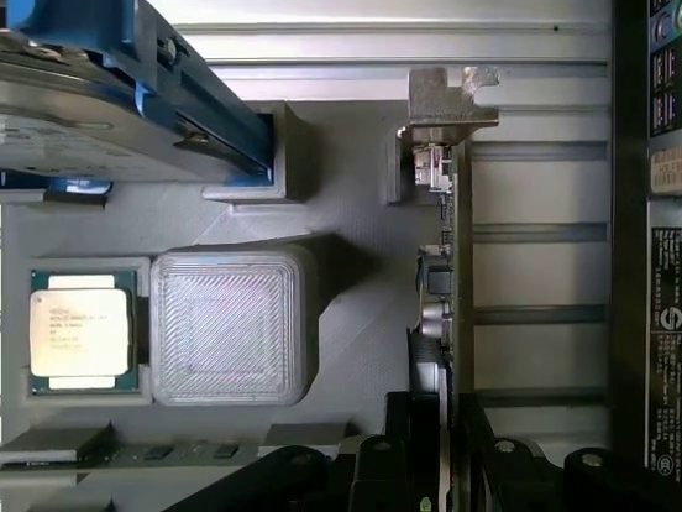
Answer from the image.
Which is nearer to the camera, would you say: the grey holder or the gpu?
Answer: the gpu
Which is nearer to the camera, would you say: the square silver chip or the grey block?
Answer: the grey block
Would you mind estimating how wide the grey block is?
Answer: 29mm
